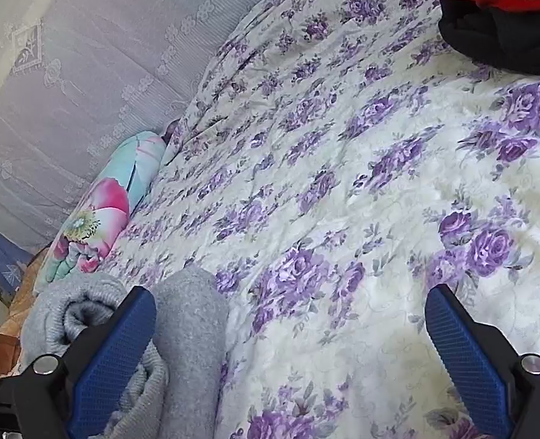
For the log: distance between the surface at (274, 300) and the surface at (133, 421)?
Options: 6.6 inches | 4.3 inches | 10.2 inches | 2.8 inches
4.3 inches
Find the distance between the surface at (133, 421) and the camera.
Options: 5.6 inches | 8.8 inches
5.6 inches
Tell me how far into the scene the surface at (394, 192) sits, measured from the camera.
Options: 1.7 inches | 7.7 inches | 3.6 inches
7.7 inches
